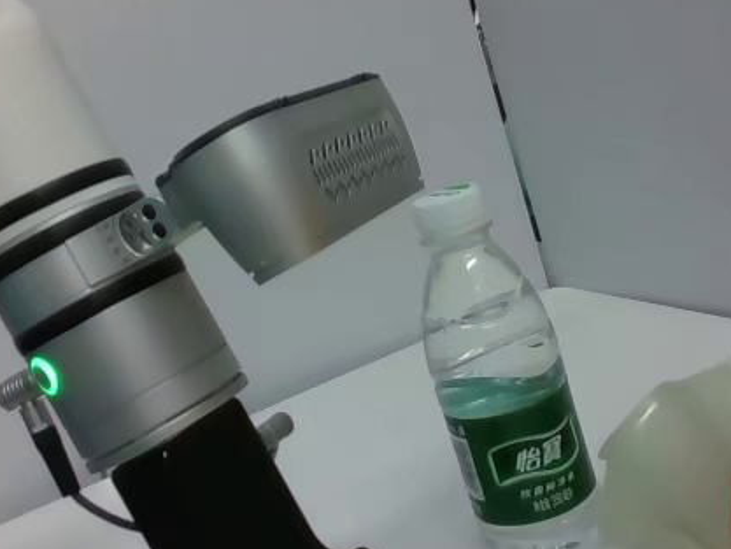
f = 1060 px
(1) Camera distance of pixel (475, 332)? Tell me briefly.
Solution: The distance from the camera to pixel (475, 332) is 463mm.
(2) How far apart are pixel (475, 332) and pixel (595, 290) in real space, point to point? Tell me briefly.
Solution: Pixel (475, 332) and pixel (595, 290) sit about 433mm from each other.
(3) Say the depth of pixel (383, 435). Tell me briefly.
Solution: The image puts pixel (383, 435) at a depth of 715mm.
